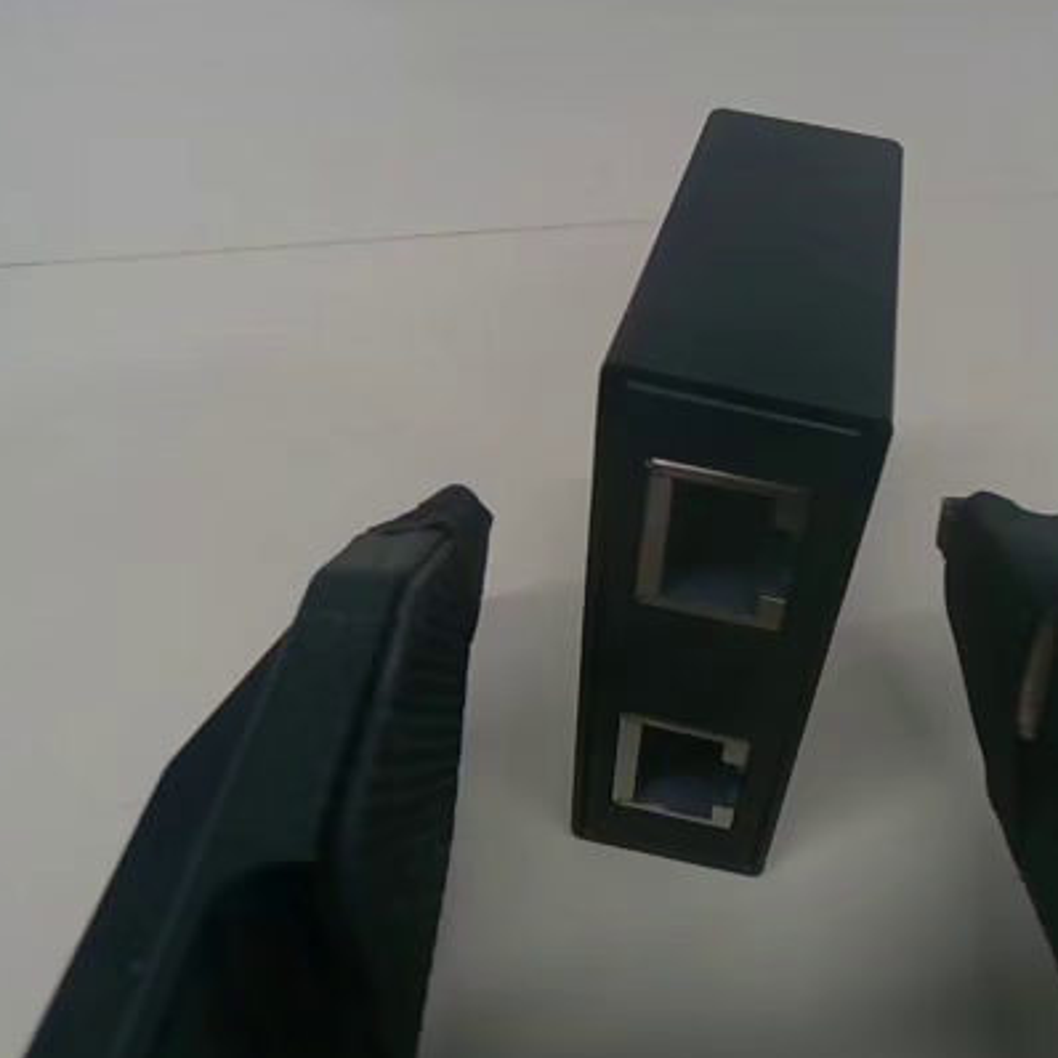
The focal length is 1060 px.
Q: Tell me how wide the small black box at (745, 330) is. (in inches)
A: 0.8 in
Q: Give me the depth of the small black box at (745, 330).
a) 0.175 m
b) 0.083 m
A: b
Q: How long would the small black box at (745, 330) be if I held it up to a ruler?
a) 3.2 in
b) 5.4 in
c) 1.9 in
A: a
